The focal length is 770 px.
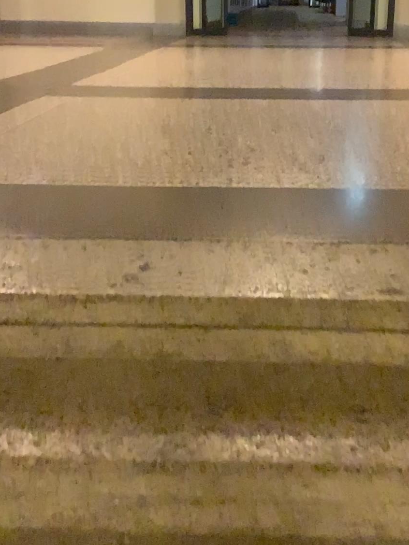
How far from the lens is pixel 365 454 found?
131 centimetres

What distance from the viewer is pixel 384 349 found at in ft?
5.19

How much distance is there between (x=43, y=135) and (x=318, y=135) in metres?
1.12

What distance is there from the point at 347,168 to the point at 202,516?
4.84 feet

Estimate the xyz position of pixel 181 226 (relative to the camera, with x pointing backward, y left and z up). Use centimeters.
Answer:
(-202, 6, 12)

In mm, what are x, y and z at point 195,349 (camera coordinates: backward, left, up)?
(-1628, 18, -158)

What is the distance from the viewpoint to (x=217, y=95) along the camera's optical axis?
400 cm

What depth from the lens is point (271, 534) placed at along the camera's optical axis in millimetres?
1370

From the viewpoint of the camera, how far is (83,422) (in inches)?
57.2

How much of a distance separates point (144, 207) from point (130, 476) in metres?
0.98

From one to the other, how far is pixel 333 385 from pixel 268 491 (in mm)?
274

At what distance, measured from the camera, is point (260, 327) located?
159 cm

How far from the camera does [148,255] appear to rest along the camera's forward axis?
72.1 inches

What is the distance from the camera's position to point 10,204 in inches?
85.9

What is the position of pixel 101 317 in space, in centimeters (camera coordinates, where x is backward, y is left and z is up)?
(-161, 21, -9)

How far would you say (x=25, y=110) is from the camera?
378 centimetres
